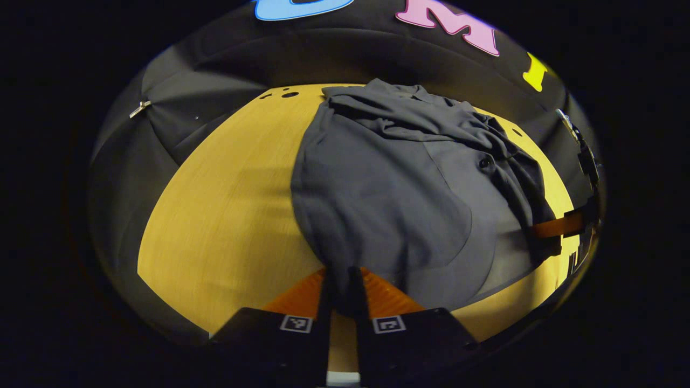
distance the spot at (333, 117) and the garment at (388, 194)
~0.206 m.
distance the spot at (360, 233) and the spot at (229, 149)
~0.284 m.
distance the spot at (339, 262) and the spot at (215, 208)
~0.171 m.
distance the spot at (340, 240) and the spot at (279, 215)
~0.071 m.
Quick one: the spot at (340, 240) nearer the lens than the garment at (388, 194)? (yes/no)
Yes.
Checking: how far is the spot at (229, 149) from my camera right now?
~0.255 m.
